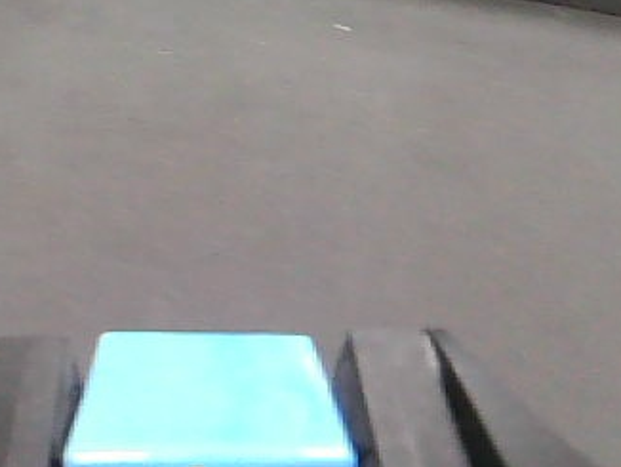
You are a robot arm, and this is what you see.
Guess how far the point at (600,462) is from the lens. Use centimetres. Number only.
54.6
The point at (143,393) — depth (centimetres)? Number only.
10.4
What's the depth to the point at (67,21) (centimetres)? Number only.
83.2
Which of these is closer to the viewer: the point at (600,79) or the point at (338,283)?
point at (338,283)
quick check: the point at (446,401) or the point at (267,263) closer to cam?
point at (446,401)
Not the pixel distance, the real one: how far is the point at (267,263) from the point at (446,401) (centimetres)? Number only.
52.7
